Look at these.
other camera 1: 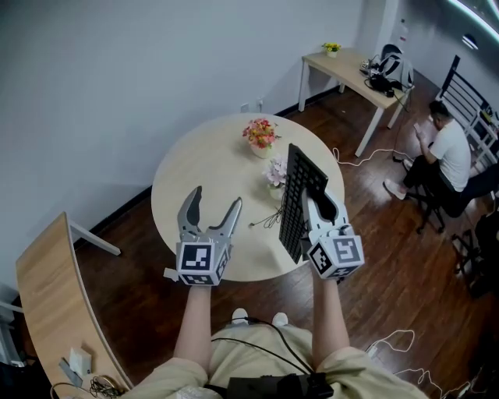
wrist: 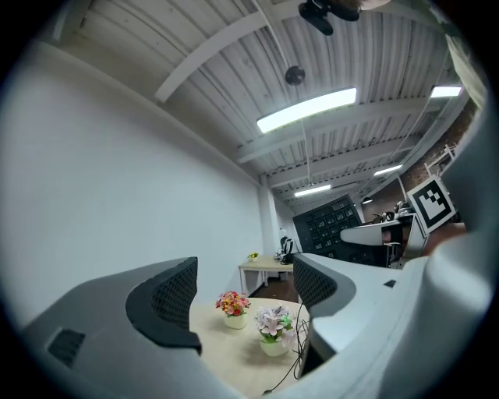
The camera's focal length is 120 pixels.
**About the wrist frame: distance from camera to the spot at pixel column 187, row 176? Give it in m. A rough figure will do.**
1.3 m

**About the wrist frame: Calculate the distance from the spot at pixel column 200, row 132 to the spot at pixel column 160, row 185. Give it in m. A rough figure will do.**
1.0 m

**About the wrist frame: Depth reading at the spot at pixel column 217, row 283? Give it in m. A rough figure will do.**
1.3 m

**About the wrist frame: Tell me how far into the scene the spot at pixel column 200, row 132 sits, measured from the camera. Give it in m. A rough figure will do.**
1.5 m

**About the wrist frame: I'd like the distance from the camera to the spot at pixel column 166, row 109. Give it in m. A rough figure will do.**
1.0 m

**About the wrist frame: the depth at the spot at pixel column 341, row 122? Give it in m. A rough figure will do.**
1.4 m

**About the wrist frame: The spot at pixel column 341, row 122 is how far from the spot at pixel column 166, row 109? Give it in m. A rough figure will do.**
2.5 m

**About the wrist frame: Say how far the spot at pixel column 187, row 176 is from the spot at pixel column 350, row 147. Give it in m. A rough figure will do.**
3.7 m

